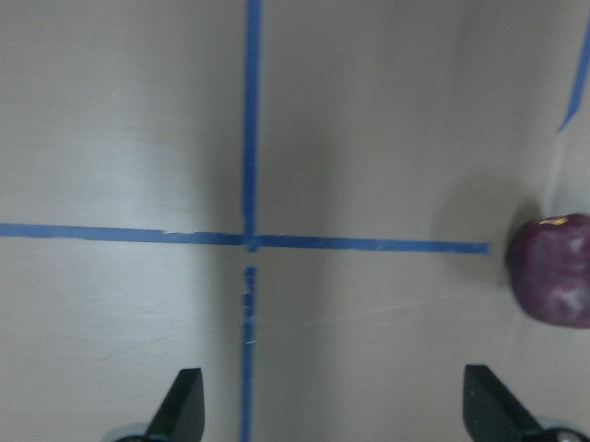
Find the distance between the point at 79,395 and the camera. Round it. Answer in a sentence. The distance from the camera to the point at 79,395 is 36 cm.
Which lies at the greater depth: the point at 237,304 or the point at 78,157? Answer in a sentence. Given the point at 237,304 and the point at 78,157, the farther one from the lens is the point at 237,304.
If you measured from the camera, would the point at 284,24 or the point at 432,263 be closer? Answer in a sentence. Checking the point at 284,24 against the point at 432,263, the one with less depth is the point at 284,24.
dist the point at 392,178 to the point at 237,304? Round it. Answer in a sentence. distance from the point at 392,178 to the point at 237,304 is roughly 16 cm
